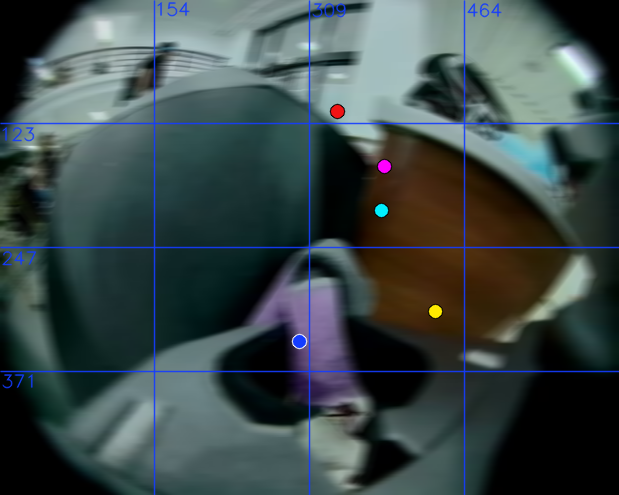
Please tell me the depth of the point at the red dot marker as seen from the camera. ~94.9 inches
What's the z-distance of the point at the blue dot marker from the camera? ~3.0 inches
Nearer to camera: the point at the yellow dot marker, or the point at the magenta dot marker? The point at the magenta dot marker
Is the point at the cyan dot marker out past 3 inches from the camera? Yes
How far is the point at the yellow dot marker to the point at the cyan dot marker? ~8.1 inches
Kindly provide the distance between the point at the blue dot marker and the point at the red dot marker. ~146.7 inches
